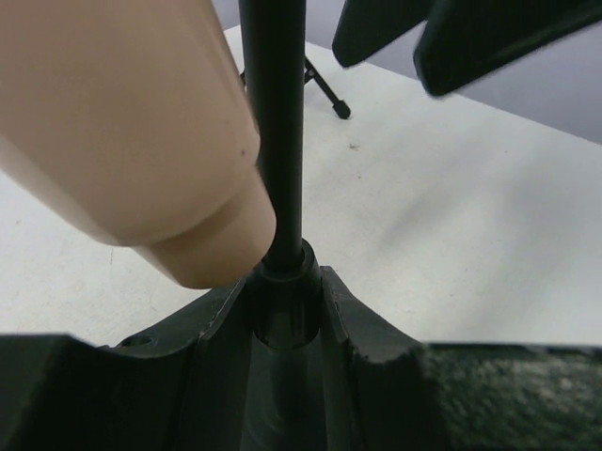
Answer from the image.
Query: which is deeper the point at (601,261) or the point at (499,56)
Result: The point at (601,261).
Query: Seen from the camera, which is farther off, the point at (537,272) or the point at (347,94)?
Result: The point at (347,94).
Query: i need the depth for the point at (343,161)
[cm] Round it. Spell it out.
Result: Thirty-nine centimetres.
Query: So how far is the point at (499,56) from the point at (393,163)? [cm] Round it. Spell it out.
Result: Thirty-one centimetres.
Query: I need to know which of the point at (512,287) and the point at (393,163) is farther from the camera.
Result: The point at (393,163).
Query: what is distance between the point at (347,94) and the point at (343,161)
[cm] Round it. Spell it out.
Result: Fourteen centimetres.
